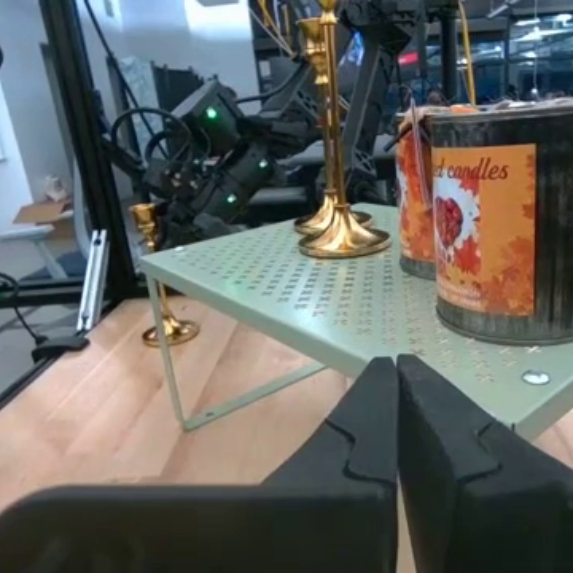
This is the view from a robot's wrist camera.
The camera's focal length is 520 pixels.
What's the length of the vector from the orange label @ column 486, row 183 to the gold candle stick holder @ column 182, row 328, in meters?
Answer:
around 0.532 m
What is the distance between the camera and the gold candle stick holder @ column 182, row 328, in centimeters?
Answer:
around 63.3 cm
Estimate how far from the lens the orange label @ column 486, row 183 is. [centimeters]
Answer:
around 17.1 cm
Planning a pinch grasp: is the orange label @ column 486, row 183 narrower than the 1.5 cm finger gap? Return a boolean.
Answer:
false
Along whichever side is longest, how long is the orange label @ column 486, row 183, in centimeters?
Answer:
around 5.8 cm
